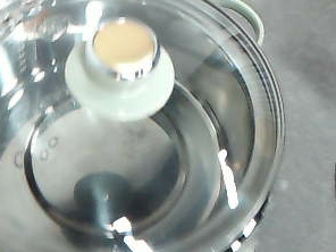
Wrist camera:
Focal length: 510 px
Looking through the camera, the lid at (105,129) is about 47.9 cm away.
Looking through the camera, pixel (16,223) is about 31.3 cm away.
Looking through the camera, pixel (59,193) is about 43.8 cm away.
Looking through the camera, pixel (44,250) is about 30.1 cm away.
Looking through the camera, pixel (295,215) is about 48.4 cm away.
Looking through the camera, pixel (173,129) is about 47.2 cm away.
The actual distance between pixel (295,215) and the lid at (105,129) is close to 19.1 cm.
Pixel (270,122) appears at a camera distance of 37.7 cm.
